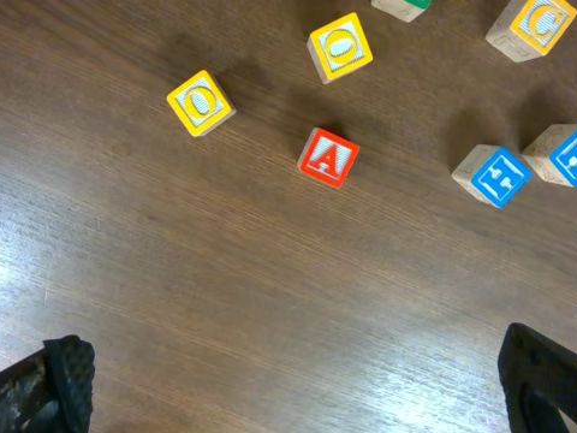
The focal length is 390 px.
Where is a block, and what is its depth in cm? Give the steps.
Position in the image: (338, 46)
Endpoints: (314, 60), (365, 36)
Size in pixels = √((365 - 314)² + (60 - 36)²) = 56 px
Physical size ≈ 3.3 cm
Depth = focal length · physical size / size in pixels = 390 · 3.3 / 56 = 23.0 cm
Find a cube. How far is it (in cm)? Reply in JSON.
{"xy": [530, 25], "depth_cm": 23.3}
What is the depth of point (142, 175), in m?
0.283
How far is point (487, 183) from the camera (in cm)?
25.5
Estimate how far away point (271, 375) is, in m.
0.323
